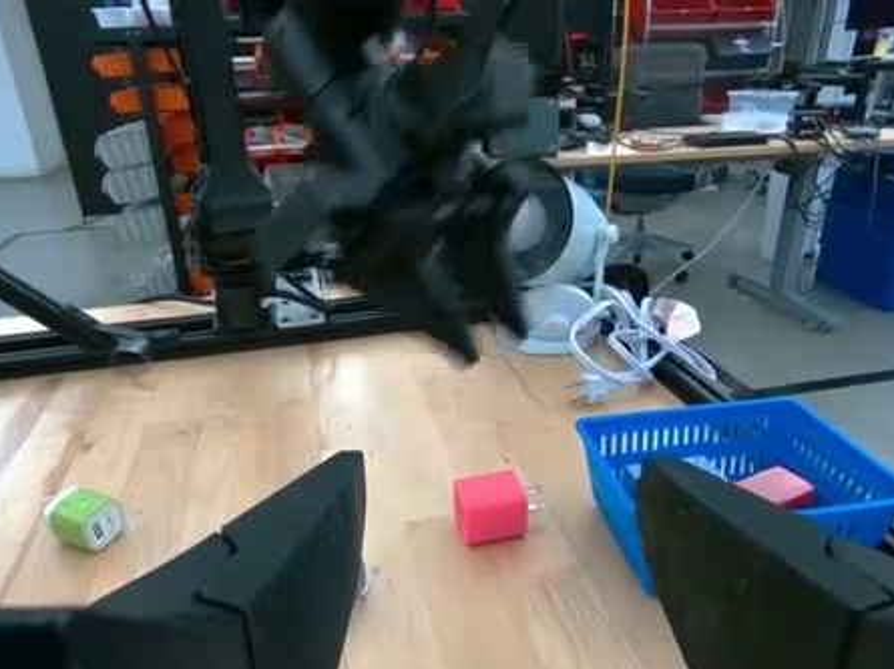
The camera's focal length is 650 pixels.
Is the blue bin seen at <756, 434> beyond where the jaws end up after a 49 centimetres advance along their pointing direction?
=> no
The blue bin seen at <756, 434> sits on which side of the fingers, left or right?
=> right
What's the remaining forward stroke to the pink block seen at <493, 505>? Round it. Say it as you would aloud.
=> twenty-four centimetres
